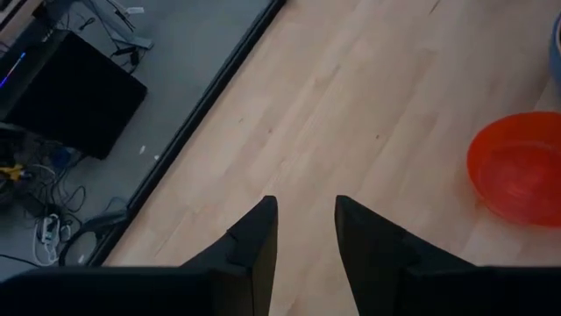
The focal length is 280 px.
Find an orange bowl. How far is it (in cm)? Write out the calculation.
Pixel: (517, 167)
Edges: (513, 115), (513, 222)
Size in the image = 222 - 115 = 107 px
True size ~ 11.2 cm
Distance = focal length * true size / size in the image = 280 * 11.2 / 107 = 29.3 cm
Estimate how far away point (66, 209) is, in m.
1.91
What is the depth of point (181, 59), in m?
2.06
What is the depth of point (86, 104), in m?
1.75
